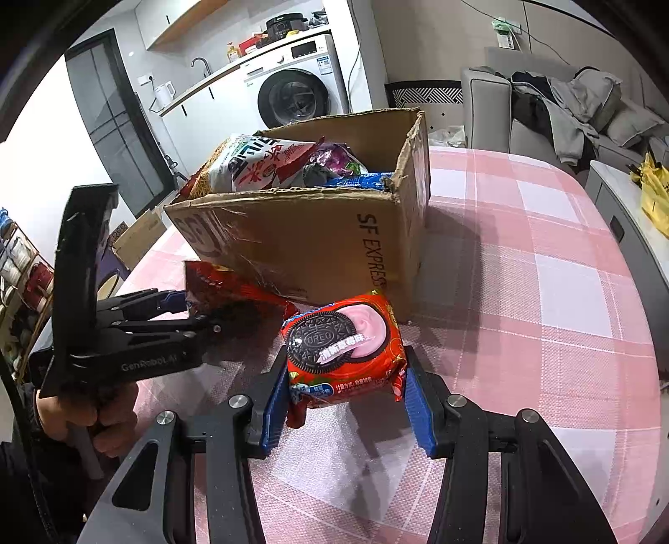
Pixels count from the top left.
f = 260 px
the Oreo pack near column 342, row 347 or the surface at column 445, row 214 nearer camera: the Oreo pack near column 342, row 347
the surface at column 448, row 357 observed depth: 17.3 centimetres
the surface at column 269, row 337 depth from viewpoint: 21.3 centimetres
